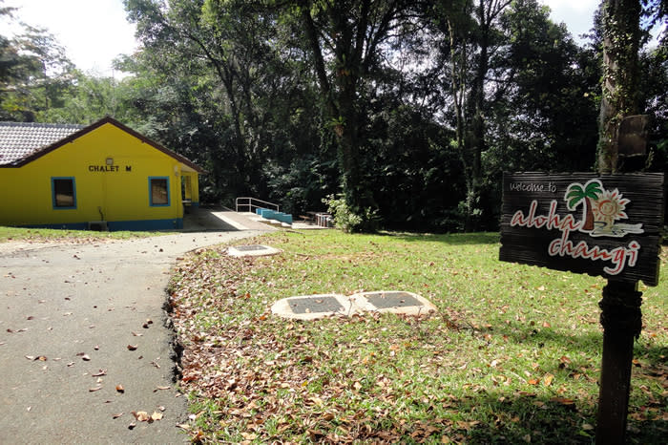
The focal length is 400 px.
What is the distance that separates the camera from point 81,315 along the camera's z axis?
5738 millimetres

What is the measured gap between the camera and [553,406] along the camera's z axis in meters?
3.46

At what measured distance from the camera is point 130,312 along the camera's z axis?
589 centimetres

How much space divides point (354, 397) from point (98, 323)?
3767mm

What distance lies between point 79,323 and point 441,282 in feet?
19.3

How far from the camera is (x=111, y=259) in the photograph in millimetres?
9781

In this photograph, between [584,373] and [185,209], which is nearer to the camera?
[584,373]

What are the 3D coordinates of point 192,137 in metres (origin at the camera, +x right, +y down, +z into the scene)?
(-11.68, -7.04, 33.25)

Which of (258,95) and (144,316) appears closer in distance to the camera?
(144,316)

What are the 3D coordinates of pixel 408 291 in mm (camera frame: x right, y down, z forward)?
(1290, 1192, 6949)

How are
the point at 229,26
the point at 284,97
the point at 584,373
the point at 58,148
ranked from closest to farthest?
the point at 584,373 < the point at 58,148 < the point at 229,26 < the point at 284,97

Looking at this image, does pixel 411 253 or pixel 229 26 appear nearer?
pixel 411 253

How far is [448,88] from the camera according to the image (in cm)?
2494

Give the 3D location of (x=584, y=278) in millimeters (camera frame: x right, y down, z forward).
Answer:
(4822, 1075, 7766)

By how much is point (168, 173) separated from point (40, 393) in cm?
1671

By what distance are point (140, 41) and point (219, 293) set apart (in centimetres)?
3129

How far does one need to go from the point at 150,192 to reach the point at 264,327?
15.5 metres

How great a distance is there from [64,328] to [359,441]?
4277 mm

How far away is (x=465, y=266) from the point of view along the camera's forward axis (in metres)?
8.98

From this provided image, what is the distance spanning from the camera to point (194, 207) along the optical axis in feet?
101

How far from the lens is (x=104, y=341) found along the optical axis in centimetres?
488

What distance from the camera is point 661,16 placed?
1098cm

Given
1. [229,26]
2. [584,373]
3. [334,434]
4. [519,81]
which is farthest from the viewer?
[229,26]
